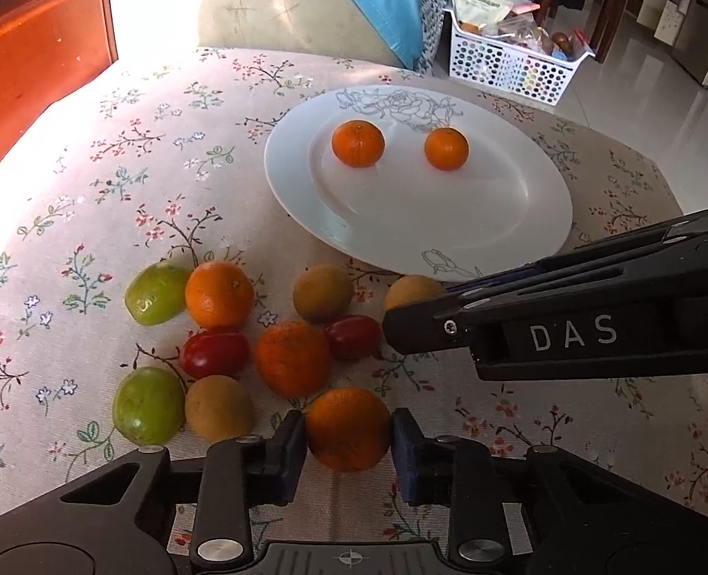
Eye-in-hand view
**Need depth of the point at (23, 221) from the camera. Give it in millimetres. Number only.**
237

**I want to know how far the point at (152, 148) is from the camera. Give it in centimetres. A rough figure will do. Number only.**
29

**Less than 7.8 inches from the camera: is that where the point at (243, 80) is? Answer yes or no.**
No

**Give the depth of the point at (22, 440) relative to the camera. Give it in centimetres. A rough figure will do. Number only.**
15

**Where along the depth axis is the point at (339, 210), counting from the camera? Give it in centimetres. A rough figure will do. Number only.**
25

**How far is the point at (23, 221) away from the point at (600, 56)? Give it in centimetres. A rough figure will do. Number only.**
218

